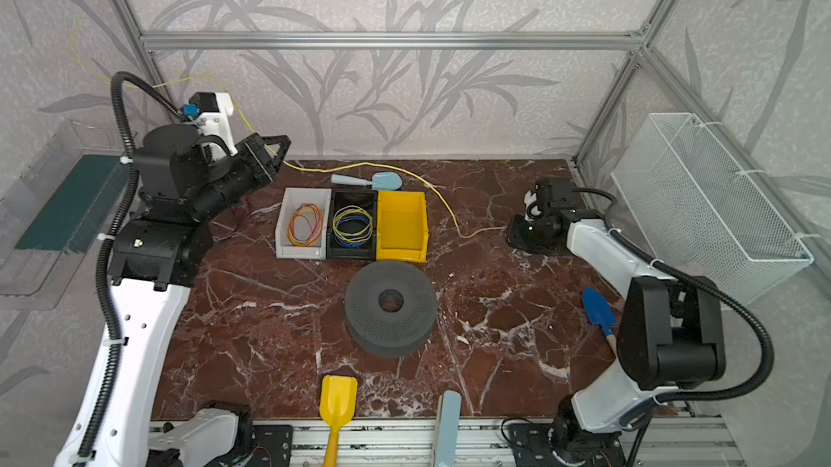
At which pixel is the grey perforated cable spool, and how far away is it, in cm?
(415, 319), 84.7 cm
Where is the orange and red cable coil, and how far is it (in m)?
(304, 227), 1.013 m
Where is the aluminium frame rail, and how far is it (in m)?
(622, 42), 0.967 m
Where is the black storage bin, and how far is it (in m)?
(362, 197), 1.081 m
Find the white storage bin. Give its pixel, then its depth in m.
(303, 224), 1.039 m
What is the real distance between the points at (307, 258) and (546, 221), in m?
0.564
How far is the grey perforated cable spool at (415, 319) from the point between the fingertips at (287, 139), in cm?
46.9
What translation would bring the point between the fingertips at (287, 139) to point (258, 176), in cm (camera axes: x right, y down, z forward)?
-2.3, 6.0, -8.1
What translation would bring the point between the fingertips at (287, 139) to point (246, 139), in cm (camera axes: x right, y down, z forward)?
-3.2, 1.4, -10.2
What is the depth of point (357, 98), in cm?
112.5
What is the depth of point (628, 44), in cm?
96.8
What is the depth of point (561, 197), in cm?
75.0
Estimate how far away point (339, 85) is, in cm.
109.0
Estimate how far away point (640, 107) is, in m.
1.021
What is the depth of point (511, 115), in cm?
117.9
